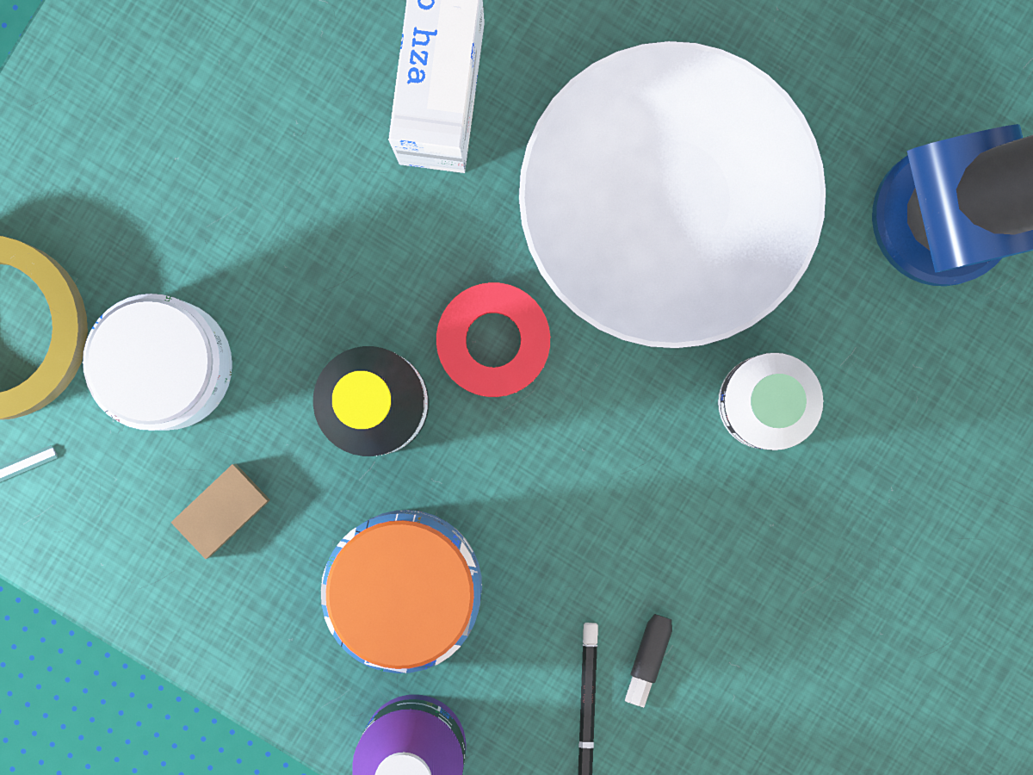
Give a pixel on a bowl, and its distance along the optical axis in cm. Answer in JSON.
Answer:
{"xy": [672, 195], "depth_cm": 216.2}

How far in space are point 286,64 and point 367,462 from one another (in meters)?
0.236

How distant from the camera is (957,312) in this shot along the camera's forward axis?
216.5 centimetres

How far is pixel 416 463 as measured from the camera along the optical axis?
2164mm

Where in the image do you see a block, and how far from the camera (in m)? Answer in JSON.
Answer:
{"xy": [220, 511], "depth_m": 2.136}

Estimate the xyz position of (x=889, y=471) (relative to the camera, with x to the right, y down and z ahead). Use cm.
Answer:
(21.6, 4.9, 216.4)

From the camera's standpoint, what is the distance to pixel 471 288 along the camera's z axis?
7.040 feet

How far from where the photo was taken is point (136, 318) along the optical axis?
2.047 meters

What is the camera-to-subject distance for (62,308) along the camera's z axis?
2.117m

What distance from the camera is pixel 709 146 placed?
2161mm

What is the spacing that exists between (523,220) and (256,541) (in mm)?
246

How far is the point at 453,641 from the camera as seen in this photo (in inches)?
80.35

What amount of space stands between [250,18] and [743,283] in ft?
1.065

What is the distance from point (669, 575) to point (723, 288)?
170 mm

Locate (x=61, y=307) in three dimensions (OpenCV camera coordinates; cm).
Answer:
(-25.8, -4.5, 211.7)

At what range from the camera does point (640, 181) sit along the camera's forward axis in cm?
216.2

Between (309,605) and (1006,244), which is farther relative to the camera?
(309,605)

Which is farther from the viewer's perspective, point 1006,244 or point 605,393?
point 605,393
